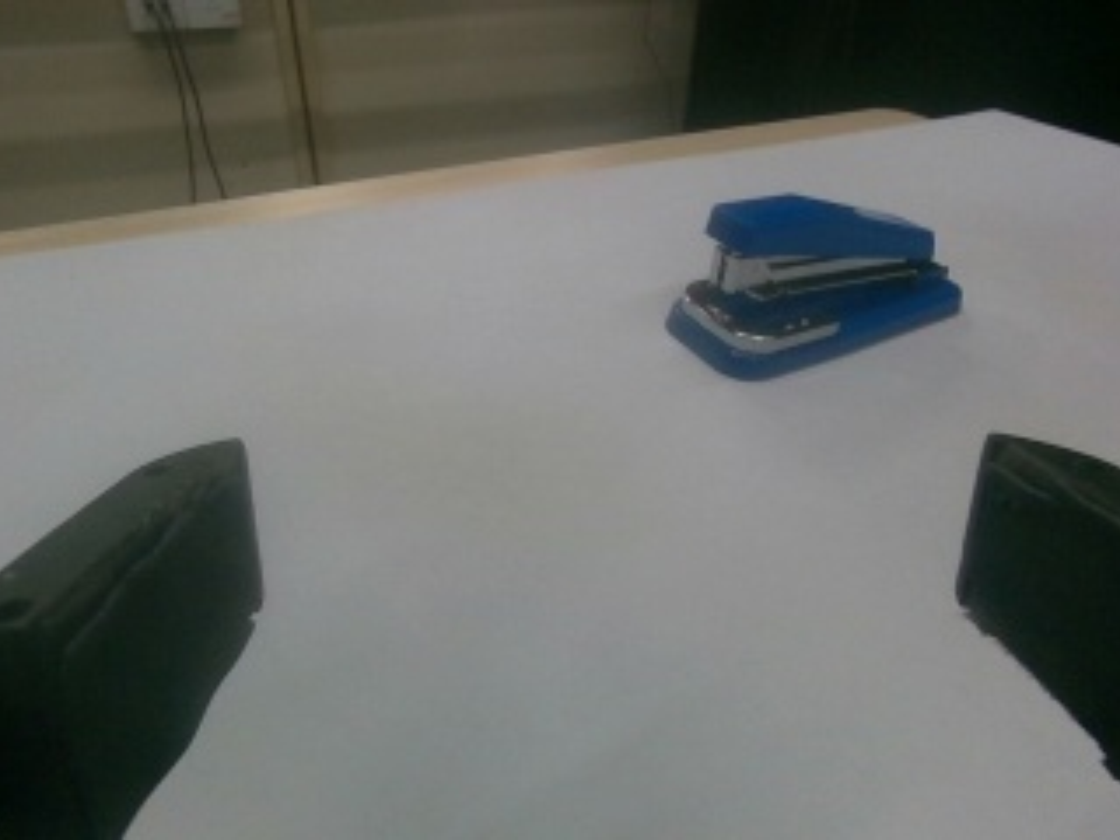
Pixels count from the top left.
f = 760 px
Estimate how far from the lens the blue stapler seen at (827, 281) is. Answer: about 30.9 cm
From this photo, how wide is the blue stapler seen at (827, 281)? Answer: about 6.6 cm
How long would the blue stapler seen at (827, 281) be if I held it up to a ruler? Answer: about 11.6 cm
